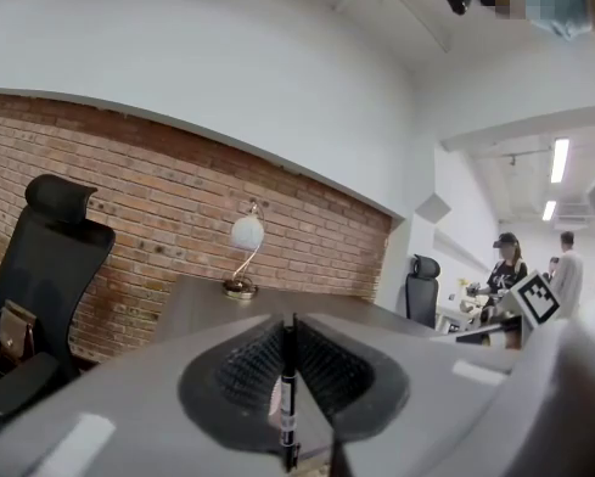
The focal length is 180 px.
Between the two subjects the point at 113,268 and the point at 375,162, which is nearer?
the point at 113,268

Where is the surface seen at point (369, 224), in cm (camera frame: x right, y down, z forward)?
(51.1, -9.6, 126.6)

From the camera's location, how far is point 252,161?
2.780 ft

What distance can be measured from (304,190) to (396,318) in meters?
0.866

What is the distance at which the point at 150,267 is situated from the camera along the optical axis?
26.04 inches

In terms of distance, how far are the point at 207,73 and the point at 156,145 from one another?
0.414 metres

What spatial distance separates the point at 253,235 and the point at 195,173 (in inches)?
16.55

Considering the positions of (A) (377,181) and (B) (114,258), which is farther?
(A) (377,181)

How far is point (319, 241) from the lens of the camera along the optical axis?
1.069m

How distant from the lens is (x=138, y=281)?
0.636 metres

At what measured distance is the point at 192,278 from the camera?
724 millimetres

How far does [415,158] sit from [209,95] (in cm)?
151.5

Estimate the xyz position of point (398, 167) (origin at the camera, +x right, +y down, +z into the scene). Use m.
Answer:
(0.763, -0.520, 1.231)

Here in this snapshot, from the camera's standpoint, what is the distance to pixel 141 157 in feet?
1.983

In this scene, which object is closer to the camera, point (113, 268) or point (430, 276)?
point (113, 268)

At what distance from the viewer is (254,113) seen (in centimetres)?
72.0

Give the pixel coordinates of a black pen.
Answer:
[287, 398]

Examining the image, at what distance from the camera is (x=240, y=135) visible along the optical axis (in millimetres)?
700
